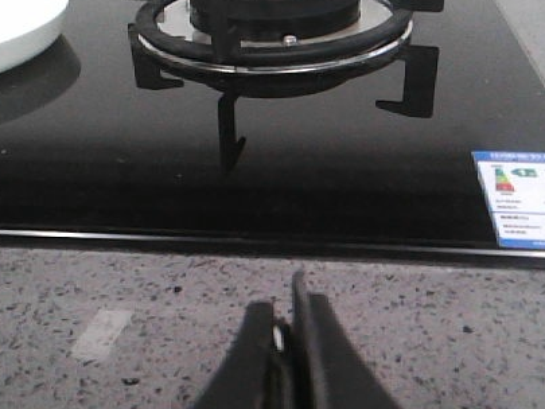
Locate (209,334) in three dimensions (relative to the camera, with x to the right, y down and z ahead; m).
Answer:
(-0.019, 0.039, 0.204)

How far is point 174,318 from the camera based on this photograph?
0.21 m

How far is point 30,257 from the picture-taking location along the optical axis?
237mm

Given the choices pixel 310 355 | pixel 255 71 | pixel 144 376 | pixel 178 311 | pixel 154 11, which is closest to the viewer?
pixel 310 355

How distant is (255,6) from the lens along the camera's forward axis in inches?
14.70

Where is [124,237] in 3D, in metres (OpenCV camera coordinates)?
(-0.053, 0.012, 0.239)

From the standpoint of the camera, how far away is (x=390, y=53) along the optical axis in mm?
380

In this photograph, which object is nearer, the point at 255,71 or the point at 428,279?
the point at 428,279

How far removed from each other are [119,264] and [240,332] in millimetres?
142

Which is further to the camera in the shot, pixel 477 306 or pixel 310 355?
pixel 477 306

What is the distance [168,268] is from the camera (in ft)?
0.76

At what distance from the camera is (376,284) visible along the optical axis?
219mm

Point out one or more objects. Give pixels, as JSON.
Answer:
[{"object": "black glass hob", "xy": [322, 159]}]

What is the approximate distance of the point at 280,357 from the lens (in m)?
0.10

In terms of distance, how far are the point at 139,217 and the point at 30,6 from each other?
25.7cm

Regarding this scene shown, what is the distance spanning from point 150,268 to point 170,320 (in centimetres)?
2.7

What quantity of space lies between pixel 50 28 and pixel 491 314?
0.30 m

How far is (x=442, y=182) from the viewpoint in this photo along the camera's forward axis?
260mm
